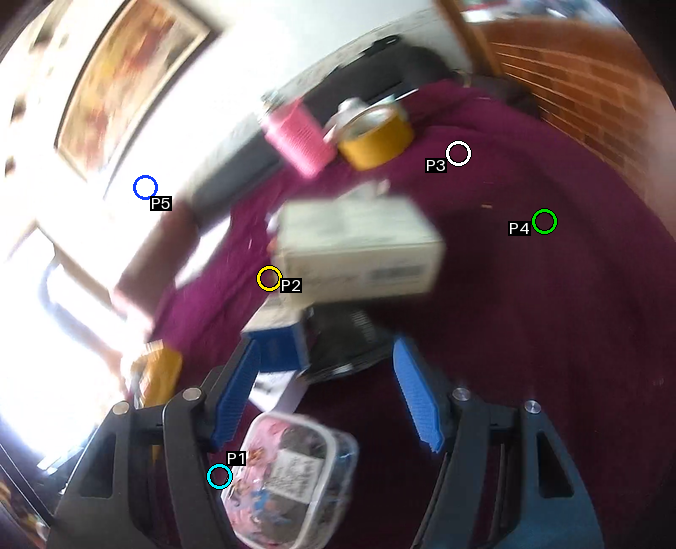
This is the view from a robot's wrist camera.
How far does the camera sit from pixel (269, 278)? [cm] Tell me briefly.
38.5 centimeters or so.
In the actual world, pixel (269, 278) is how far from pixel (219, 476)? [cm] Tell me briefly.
About 28.2 centimeters.
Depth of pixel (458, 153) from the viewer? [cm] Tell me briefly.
28.6 centimeters from the camera.
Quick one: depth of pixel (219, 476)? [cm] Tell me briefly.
Around 20.4 centimeters.
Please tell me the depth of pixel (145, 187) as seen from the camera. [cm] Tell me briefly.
Maybe 168.1 centimeters.
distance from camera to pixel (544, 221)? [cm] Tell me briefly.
The depth is 16.0 centimeters.
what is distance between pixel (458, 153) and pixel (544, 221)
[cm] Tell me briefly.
Approximately 17.4 centimeters.
